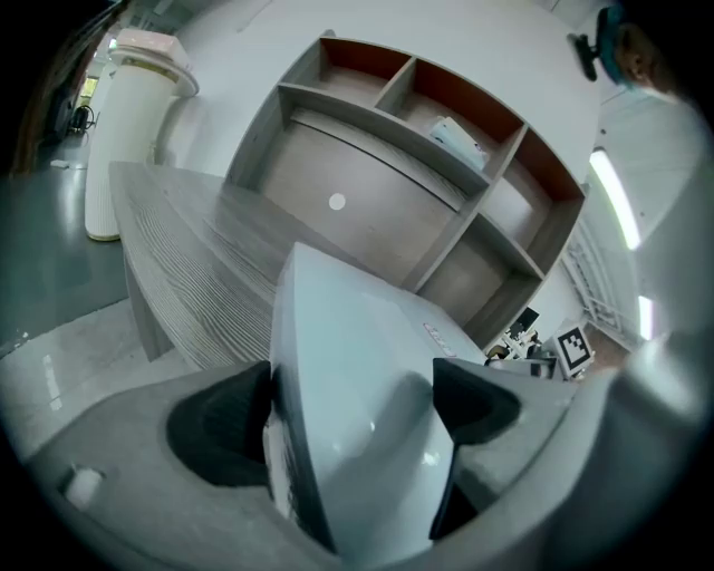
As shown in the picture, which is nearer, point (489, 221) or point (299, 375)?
point (299, 375)

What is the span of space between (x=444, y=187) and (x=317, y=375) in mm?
496

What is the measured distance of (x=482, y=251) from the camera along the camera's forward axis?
1.374 feet

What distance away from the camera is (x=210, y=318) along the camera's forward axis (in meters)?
0.107

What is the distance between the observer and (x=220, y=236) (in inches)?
7.61

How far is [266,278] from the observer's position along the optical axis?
7.46 inches

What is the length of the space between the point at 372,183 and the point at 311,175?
0.189 meters

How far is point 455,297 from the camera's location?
1.541 feet

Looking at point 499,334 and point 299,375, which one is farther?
point 499,334

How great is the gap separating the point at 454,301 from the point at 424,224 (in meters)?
0.249

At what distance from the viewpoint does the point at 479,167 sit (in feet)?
0.874

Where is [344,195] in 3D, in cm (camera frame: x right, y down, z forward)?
(-3.8, -25.3, 45.7)

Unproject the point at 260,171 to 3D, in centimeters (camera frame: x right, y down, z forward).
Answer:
(-32.7, -37.8, 46.3)

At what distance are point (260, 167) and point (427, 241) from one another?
587 mm

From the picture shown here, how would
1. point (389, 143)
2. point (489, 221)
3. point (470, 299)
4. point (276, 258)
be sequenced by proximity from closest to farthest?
point (276, 258), point (489, 221), point (389, 143), point (470, 299)

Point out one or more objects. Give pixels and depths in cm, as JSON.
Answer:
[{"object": "folder", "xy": [358, 367], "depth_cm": 9.1}]

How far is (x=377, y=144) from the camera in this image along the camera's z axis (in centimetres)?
38.4

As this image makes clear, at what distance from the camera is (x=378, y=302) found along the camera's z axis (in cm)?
15.0
